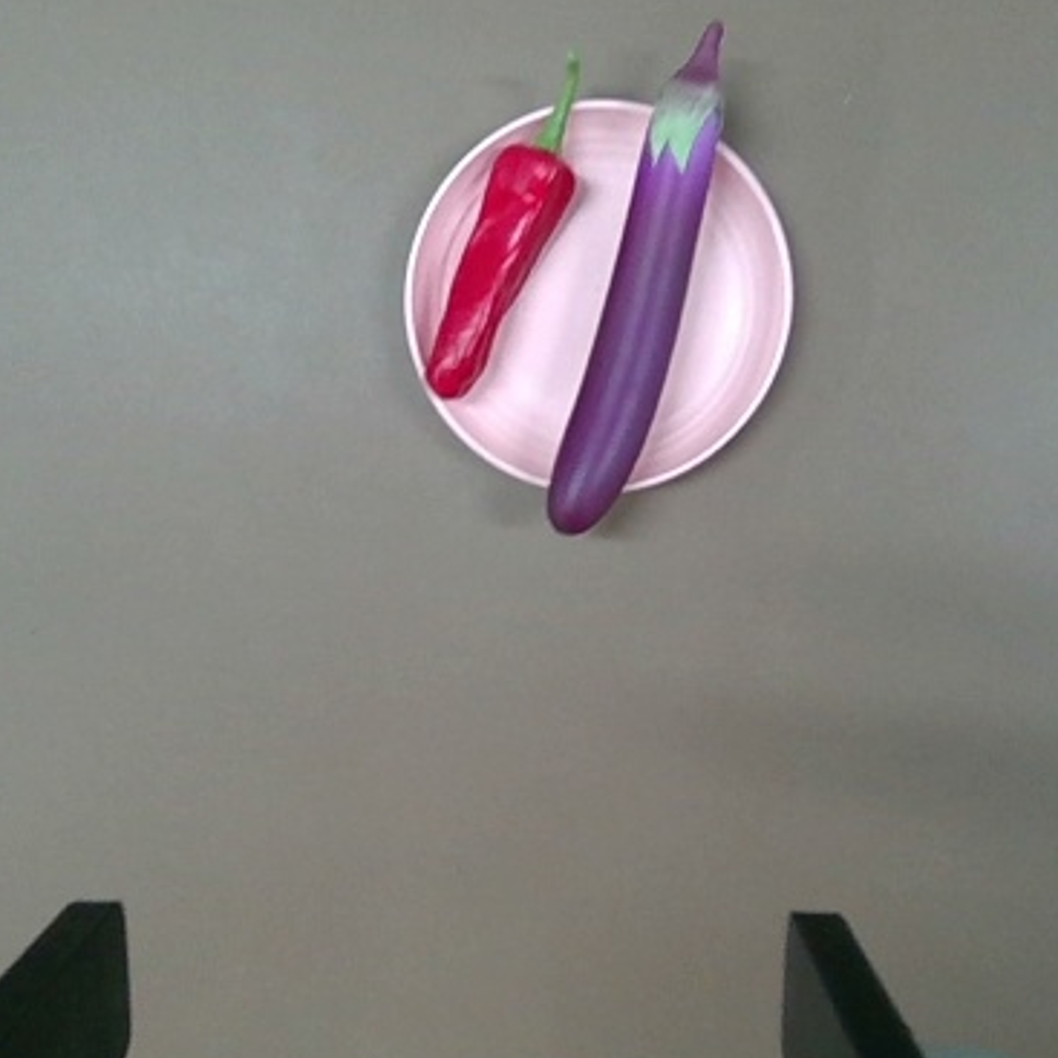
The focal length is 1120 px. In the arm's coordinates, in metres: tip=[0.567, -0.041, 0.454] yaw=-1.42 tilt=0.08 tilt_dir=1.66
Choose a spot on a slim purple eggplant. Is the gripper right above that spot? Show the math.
Slim purple eggplant: at (618, 399)
Where the gripper would land: (581, 597)
Gap right in the image ≈ 0.022 m
Gap up in the image ≈ 0.106 m
Image right, in the arm's axes = (cos(yaw), sin(yaw)) = (cos(-1.42), sin(-1.42)) = (0.150, -0.989)
Image up, in the arm's axes = (-sin(yaw), cos(yaw)) = (0.989, 0.150)
Move = gap right × image right + gap up × image up = 0.022 × (0.150, -0.989) + 0.106 × (0.989, 0.150) = (0.108, -0.006) m
Target = tip + move = (0.567, -0.041) + (0.108, -0.006) = (0.675, -0.047) m
Distance to move = √(0.108² + (-0.006)²) = 0.108 m
Lined up (within 0.02 m)? 0.108 ≥ 0.02, so no
